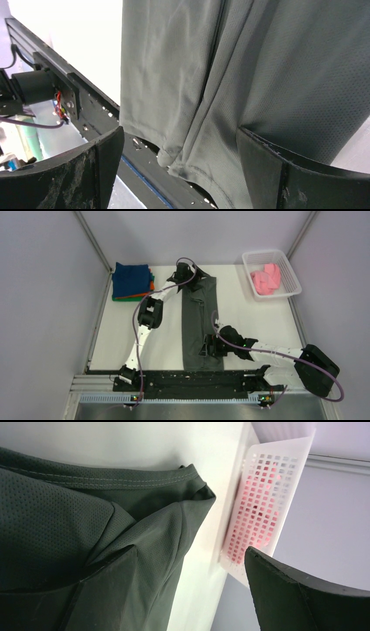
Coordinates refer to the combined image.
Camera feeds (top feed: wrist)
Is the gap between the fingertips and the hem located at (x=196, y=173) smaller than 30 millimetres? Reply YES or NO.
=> NO
